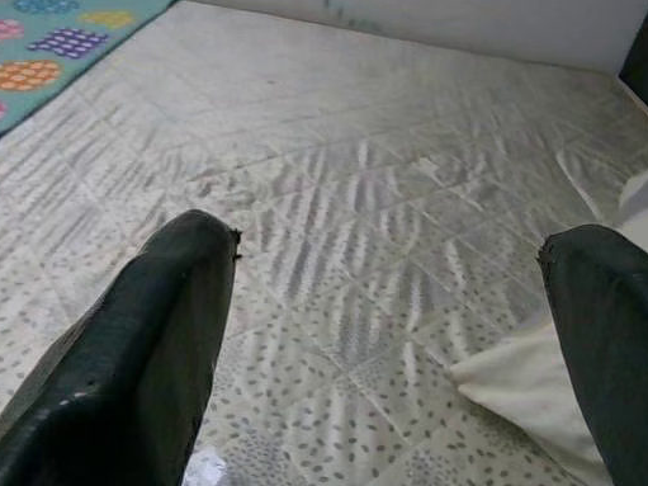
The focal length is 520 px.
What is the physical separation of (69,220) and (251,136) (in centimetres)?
33.0

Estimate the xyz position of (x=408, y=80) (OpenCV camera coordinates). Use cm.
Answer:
(19.5, -37.3, 117.0)

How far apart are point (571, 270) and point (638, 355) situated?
0.02 m

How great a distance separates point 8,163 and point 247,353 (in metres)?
0.48

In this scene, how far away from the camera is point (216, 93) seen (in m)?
1.00

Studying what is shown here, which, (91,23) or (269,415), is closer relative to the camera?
(269,415)

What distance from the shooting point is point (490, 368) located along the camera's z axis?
496 mm

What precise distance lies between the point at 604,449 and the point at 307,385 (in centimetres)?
46.4

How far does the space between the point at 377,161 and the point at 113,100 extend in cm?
47.9

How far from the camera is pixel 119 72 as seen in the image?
1010 mm

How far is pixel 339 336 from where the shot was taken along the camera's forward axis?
0.58m

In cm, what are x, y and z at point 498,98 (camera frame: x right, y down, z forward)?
(40.2, -33.2, 116.1)

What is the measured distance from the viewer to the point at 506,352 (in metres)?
0.50

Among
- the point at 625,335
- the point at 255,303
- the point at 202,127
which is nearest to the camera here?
the point at 625,335

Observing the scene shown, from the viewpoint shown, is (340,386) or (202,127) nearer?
(340,386)

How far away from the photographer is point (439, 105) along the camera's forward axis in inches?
42.77

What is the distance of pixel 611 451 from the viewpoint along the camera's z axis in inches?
3.16

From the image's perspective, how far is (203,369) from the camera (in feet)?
0.29

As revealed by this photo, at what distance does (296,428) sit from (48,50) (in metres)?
0.93

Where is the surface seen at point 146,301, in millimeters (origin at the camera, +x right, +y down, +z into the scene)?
(-23, 8, 68)

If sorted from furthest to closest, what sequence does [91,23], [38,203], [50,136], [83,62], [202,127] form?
[91,23] > [83,62] > [202,127] > [50,136] > [38,203]

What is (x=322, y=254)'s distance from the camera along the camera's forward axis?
0.68 meters
